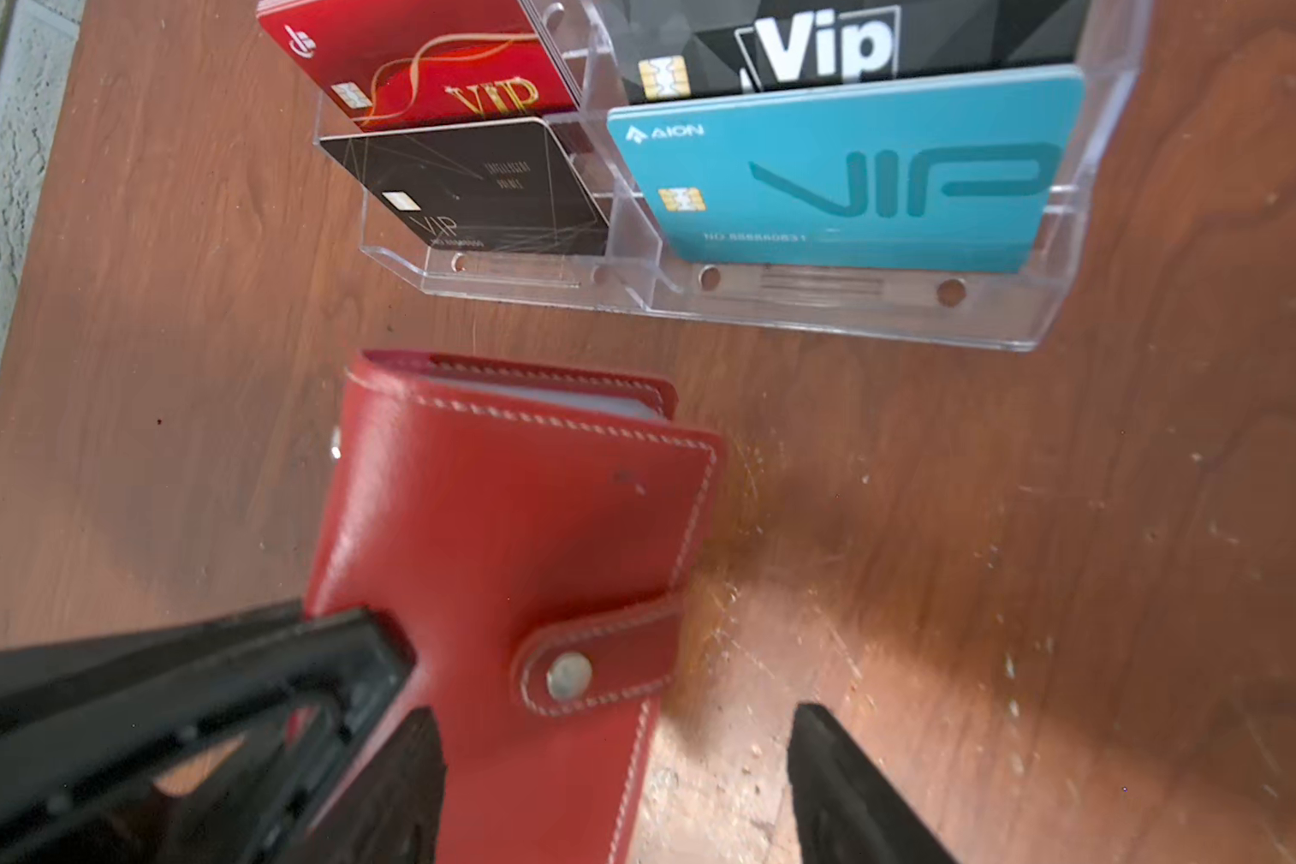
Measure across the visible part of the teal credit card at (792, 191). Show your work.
Real span ~ 8.5 cm
Edges: (648, 205), (1058, 166)
Span in the image = sqrt((1058 - 648)**2 + (205 - 166)**2) = 412 px
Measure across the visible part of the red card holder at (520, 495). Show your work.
Real span ~ 7.6 cm
Edges: (308, 594), (674, 664)
Span in the image = sqrt((674 - 308)**2 + (664 - 594)**2) = 373 px
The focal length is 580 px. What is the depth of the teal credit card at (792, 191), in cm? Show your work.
Depth = focal length * real span / span in the image = 580 * 8.5 / 412 = 12.0 cm
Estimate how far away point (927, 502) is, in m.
0.14
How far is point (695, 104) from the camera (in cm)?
11.7
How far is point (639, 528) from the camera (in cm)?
12.0
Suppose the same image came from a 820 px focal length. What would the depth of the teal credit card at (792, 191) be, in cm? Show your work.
Depth = focal length * real span / span in the image = 820 * 8.5 / 412 = 16.9 cm
